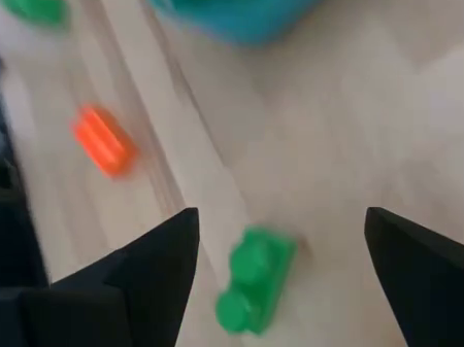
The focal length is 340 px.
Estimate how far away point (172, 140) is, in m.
0.280
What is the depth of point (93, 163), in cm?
32.2
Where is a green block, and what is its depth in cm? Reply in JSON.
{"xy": [254, 279], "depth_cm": 19.9}
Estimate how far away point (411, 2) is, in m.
0.204
